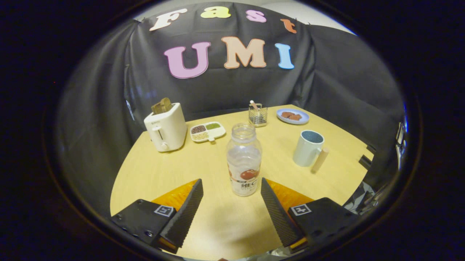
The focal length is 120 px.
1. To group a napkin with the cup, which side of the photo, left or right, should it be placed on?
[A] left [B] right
[B] right
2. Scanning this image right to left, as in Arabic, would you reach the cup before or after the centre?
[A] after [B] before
[B] before
